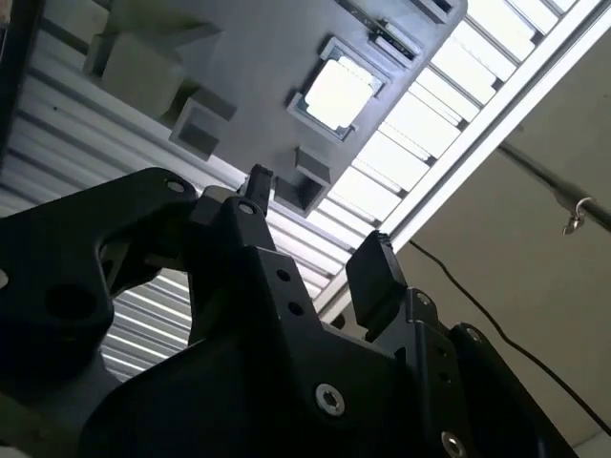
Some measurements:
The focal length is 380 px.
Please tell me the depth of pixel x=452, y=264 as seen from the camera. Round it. Somewhere near 141 cm.
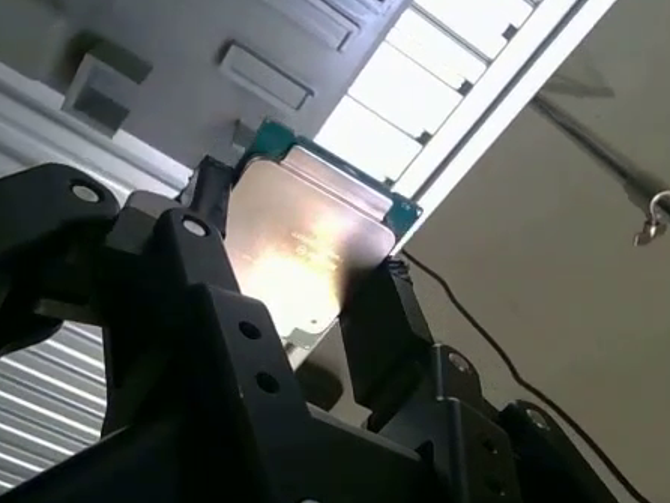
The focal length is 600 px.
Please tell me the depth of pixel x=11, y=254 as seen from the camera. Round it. Somewhere near 8 cm.
